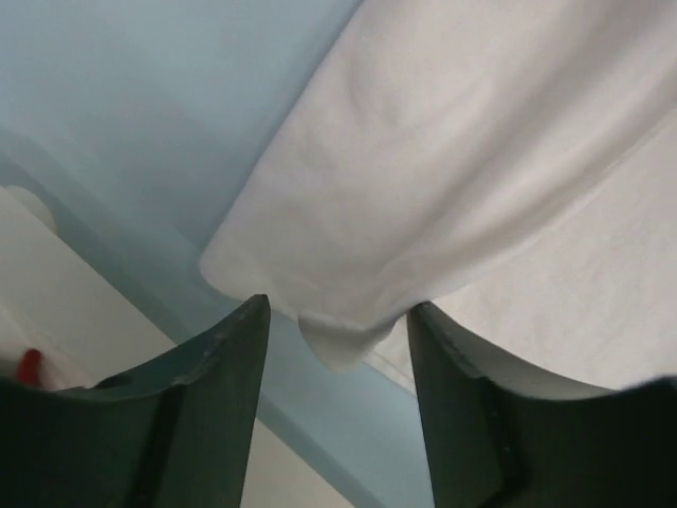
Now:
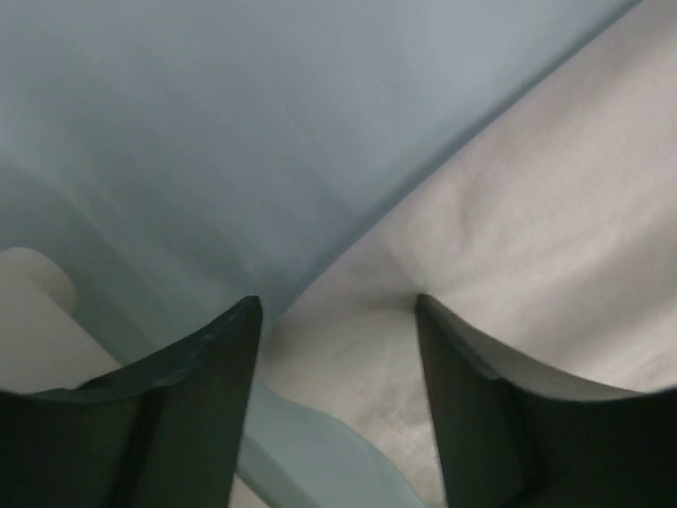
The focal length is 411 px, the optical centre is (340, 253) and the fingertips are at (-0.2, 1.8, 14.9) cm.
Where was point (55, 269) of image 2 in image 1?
[34, 202]
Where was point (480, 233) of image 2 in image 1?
[371, 110]
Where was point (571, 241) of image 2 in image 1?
[453, 103]
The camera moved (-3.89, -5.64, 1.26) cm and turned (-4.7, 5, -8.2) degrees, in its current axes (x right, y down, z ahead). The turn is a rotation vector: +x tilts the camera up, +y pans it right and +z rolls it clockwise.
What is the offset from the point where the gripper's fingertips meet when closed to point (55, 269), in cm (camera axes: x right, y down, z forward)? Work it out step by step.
Same point in image 1: (34, 202)
Lens distortion: small
With the camera's turn undone = (34, 202) rotated by (4.7, -5, 8.2) degrees = (-18, 112)
Parallax in y = 112 - 269 = -157 px
Pixels from centre = 112 - 253 = -141 px
Depth = (focal length * move down - pixels from centre * move ahead) / parallax = (411 * (-5.64) - (-141) * 1.26) / (-157) = (-2318.04 - (-177.66)) / (-157) = -2140.38 / (-157) = 13.6 cm
Right of the camera: about -9.6 cm
Down from the camera: about 0.5 cm
Offset = (right, down, depth) - fingertips = (-9.6, 0.5, 13.6) - (-0.2, 1.8, 14.9) = (-9.4, -1.3, -1.3) cm
Between the fingers? no
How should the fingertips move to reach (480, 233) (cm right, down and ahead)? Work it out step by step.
Same point in image 1: (371, 110)
Lens distortion: small
With the camera's turn undone = (371, 110) rotated by (4.7, -5, 8.2) degrees = (359, 75)
Parallax in y = 75 - 233 = -158 px
Pixels from centre = 75 - 253 = -178 px
Depth = (focal length * move down - pixels from centre * move ahead) / parallax = (411 * (-5.64) - (-178) * 1.26) / (-158) = (-2318.04 - (-224.28)) / (-158) = -2093.76 / (-158) = 13.3 cm
Right of the camera = (x - centre x) * depth / focal length = (480 - 340) * 13.3 / 411 = 4.5 cm
Down from the camera = (y - centre y) * depth / focal length = (233 - 253) * 13.3 / 411 = -0.6 cm
Offset = (right, down, depth) - fingertips = (4.5, -0.6, 13.3) - (-0.2, 1.8, 14.9) = (4.7, -2.4, -1.6) cm
Between the fingers? no
